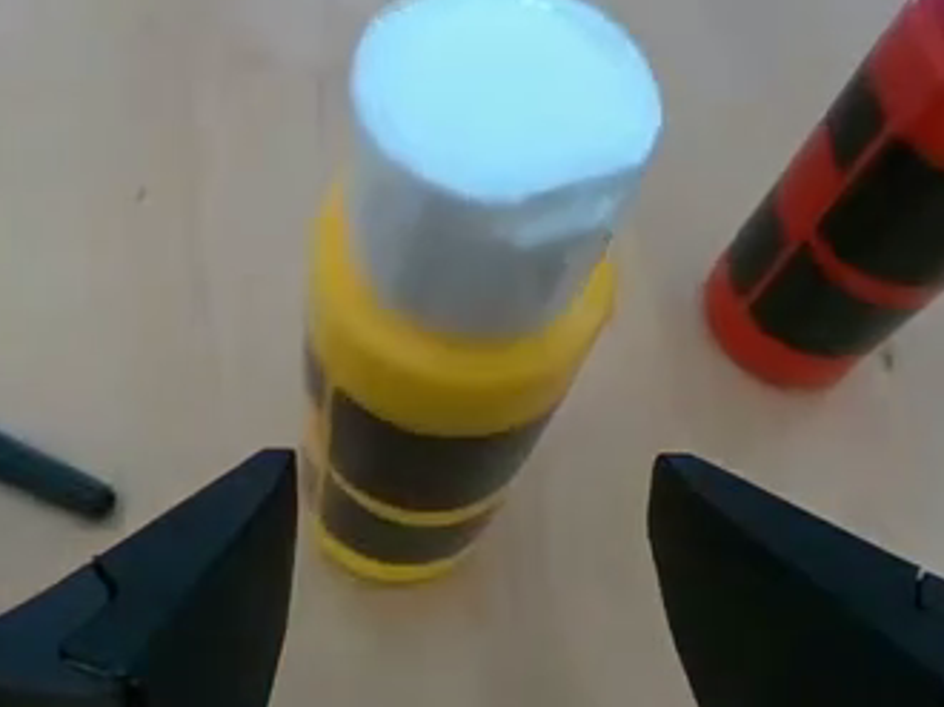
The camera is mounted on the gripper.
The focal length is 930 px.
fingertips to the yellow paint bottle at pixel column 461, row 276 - 3.7 cm
